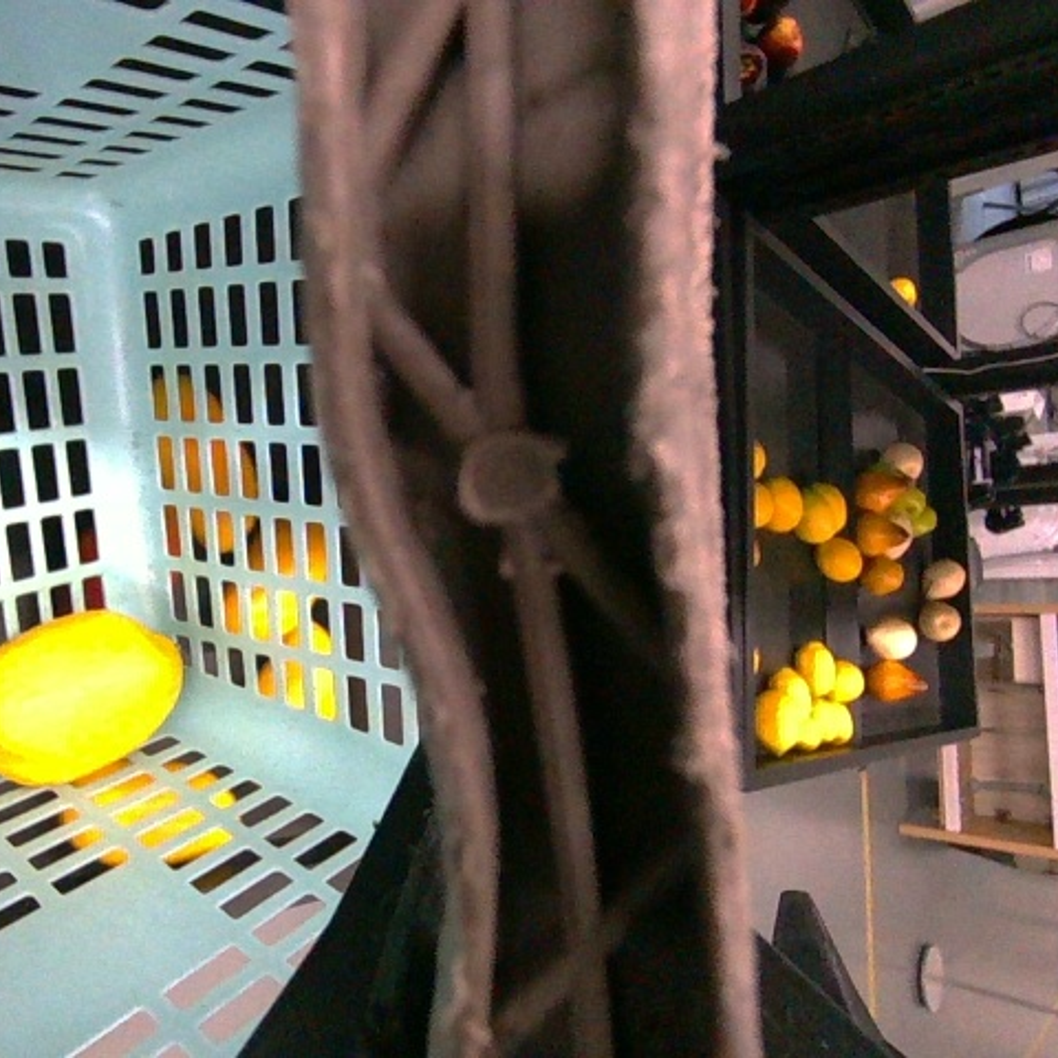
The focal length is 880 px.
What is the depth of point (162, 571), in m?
0.354
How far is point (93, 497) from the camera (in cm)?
33.5
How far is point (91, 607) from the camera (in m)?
0.339
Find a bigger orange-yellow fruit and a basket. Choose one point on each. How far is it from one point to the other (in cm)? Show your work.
Bigger orange-yellow fruit: pixel (69, 695), depth ≈ 30.9 cm
Basket: pixel (5, 353), depth ≈ 30.5 cm
Offset in the image plane ≈ 12.2 cm
Depth offset = 30.9 - 30.5 = 0.4 cm
Total distance = √(offset in the image plane² + depth offset²) = √(12.2² + 0.4²) = 12.2 cm
